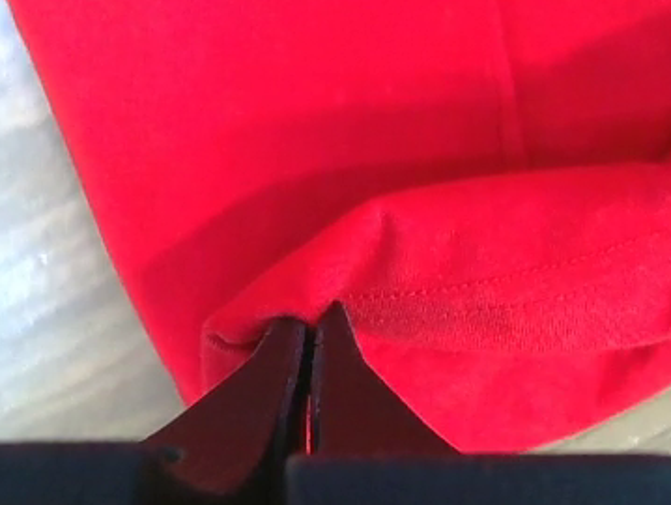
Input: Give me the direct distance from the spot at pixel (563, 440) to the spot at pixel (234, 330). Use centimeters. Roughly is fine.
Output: Best guess: 14 centimeters.
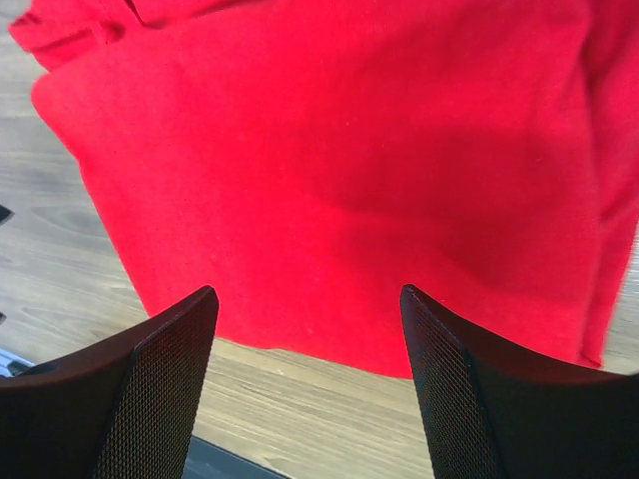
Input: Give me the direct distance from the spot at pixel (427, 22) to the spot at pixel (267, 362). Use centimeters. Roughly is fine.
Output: Best guess: 25 centimeters.
